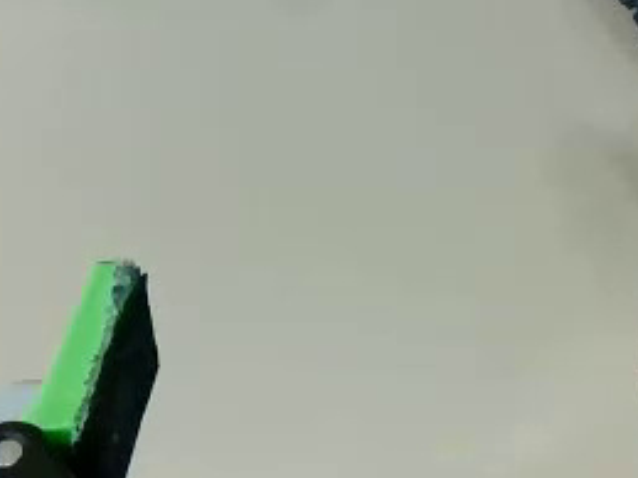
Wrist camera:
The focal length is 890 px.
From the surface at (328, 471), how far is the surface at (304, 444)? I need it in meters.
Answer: 0.016 m
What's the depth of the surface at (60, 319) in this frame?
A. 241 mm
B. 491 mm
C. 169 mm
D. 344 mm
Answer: D.
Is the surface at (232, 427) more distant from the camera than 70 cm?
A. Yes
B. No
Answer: B.
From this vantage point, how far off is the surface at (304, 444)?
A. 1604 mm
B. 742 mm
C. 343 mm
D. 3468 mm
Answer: C.
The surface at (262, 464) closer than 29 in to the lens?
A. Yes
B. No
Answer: A.
